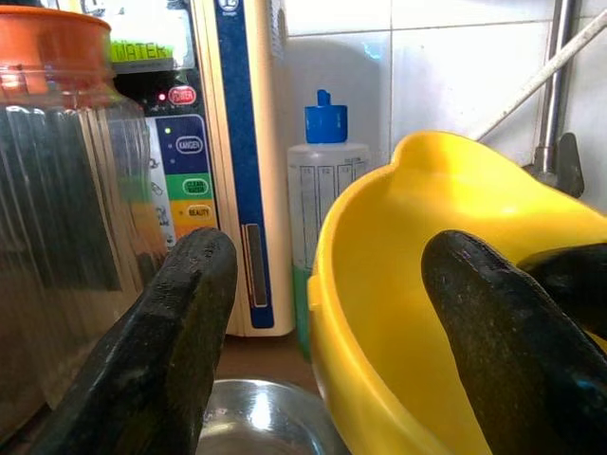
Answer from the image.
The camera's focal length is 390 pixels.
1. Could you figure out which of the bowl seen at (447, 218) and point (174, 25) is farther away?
Of the two, the bowl seen at (447, 218) and point (174, 25), the farther is point (174, 25).
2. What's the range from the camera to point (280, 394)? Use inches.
From the lens, point (280, 394) is about 9.4in away.
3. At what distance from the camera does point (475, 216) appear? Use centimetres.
Along the camera's viewing axis, point (475, 216) is 15.9cm out.
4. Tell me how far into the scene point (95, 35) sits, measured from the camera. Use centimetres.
Relative to the camera, point (95, 35) sits at a depth of 20.8cm.
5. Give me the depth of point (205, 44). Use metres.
Point (205, 44) is at a depth of 0.242m.
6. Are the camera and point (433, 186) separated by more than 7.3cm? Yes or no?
yes
